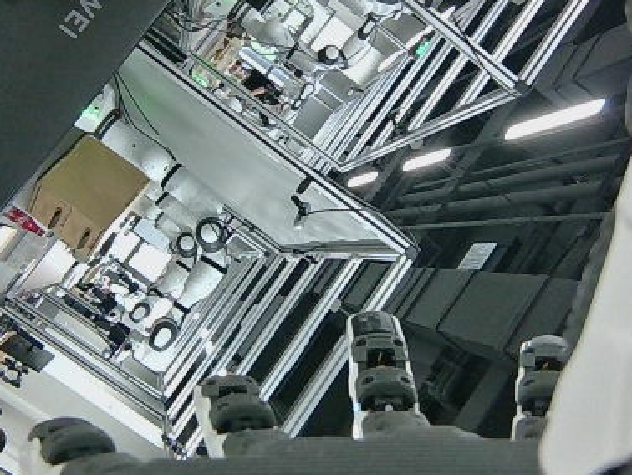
Q: Report the depth value at the spot at (x=248, y=403). I need it in cm. Roughly is fine. Tell me briefly.
A: 20 cm or so.
Q: Of the two, the spot at (x=244, y=407) and the spot at (x=460, y=459), which one is farther back? Tell me briefly.
A: Farther: the spot at (x=244, y=407)
Q: distance from camera to the spot at (x=373, y=338) in cm? Roughly is fine. Tell me briefly.
A: 23 cm.
Q: Tell me how far into the scene the spot at (x=37, y=472) sits, measured from the camera. I need it in cm. Roughly is fine. Answer in a sentence.
A: The camera is 20 cm from the spot at (x=37, y=472).
Q: When you look at this picture and think about how far things are from the camera, which would you say is nearer, the spot at (x=356, y=392) or the spot at (x=305, y=199)? Answer in a sentence.
A: The spot at (x=356, y=392) is closest.
Q: Say how far the spot at (x=460, y=459) is from the spot at (x=248, y=403). I need it in cm. Roughly is fine. Tell me briefly.
A: Roughly 11 cm in a straight line.
